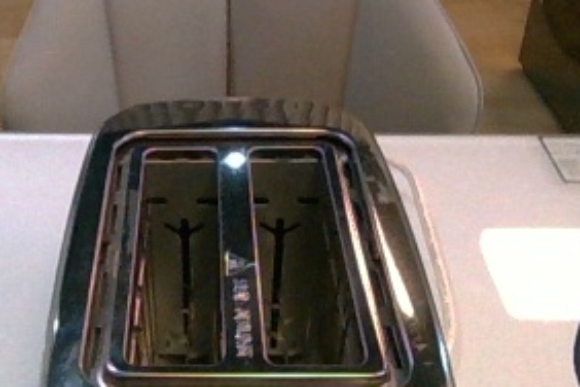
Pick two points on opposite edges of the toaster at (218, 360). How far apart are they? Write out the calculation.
Physical span ≈ 15.0 cm
Endpoints: (44, 360), (447, 360)
Apparent span = 447 - 44 = 403 px
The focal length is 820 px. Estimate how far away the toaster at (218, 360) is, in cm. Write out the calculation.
Depth = focal length · physical span / apparent span = 820 · 15.0 / 403 = 30.5 cm
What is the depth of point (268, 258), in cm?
45.5
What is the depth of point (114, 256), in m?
0.354
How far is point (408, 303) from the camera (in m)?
0.326
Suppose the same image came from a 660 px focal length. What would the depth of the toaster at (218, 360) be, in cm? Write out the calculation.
Depth = focal length · physical span / apparent span = 660 · 15.0 / 403 = 24.6 cm
